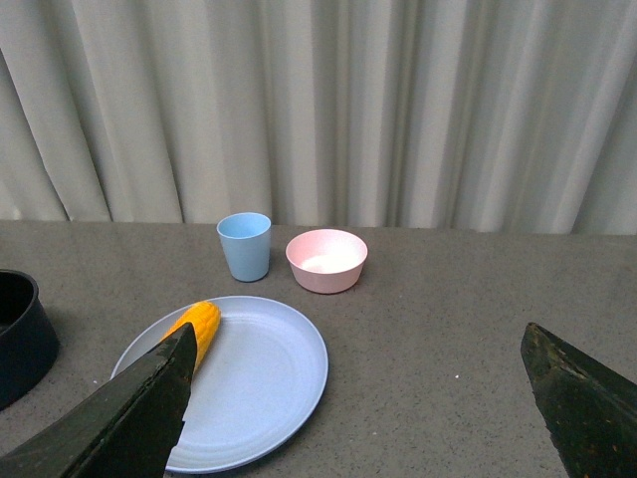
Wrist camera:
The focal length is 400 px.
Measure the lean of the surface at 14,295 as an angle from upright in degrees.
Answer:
About 6 deg.
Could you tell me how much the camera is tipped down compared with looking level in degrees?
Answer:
About 29 deg.
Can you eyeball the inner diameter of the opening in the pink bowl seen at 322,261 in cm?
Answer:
About 12 centimeters.
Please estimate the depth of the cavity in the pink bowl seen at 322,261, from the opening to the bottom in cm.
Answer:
About 4 centimeters.
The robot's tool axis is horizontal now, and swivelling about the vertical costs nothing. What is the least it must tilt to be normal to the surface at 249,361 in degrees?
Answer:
About 89 deg.
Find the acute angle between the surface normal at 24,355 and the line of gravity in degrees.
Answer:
About 85 deg.
